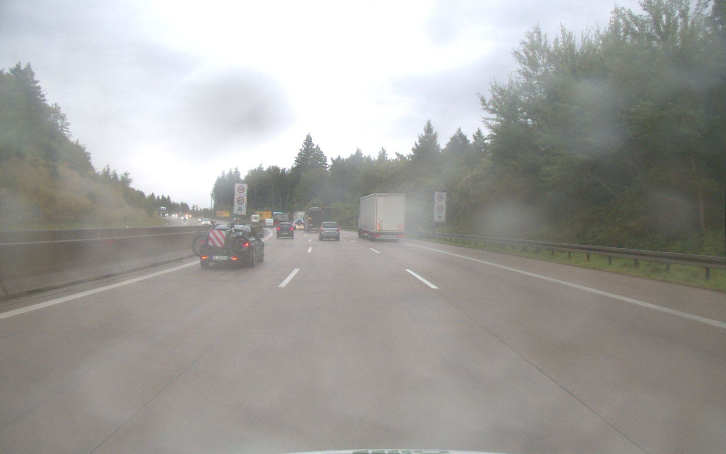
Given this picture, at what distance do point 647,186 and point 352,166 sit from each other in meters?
26.0

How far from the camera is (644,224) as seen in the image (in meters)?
28.7

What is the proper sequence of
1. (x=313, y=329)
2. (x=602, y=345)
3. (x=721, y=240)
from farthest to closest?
(x=721, y=240), (x=313, y=329), (x=602, y=345)

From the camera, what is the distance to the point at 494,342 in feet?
26.4

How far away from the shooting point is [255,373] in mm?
6210

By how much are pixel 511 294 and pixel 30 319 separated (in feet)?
31.1

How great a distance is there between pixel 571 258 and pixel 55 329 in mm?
21978

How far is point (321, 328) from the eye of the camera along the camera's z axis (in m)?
9.00

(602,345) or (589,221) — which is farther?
(589,221)

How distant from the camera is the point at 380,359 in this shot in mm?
7026

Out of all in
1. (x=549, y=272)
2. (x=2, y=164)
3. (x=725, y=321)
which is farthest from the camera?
(x=2, y=164)

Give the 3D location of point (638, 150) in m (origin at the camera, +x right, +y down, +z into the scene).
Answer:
(13.17, -3.37, 29.82)

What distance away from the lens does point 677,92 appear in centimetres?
2527

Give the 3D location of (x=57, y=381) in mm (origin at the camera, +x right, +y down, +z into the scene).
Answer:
(-3021, 1466, 5920)

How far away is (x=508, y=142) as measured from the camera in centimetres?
4532

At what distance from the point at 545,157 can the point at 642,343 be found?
33.3 meters

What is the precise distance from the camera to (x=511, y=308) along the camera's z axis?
11.4m

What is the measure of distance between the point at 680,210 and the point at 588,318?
61.9 feet

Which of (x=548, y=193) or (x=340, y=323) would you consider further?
(x=548, y=193)

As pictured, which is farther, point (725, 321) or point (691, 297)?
point (691, 297)

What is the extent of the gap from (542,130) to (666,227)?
1742cm

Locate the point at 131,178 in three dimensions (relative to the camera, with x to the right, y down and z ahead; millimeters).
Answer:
(-6788, -1212, 17424)

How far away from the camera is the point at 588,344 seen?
7944 mm
